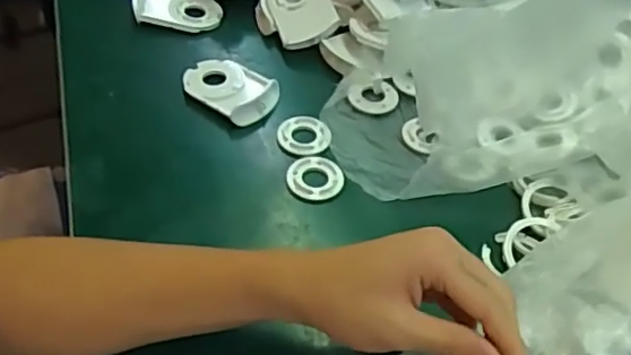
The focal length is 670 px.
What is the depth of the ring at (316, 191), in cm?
53.1
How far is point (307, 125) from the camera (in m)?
0.562
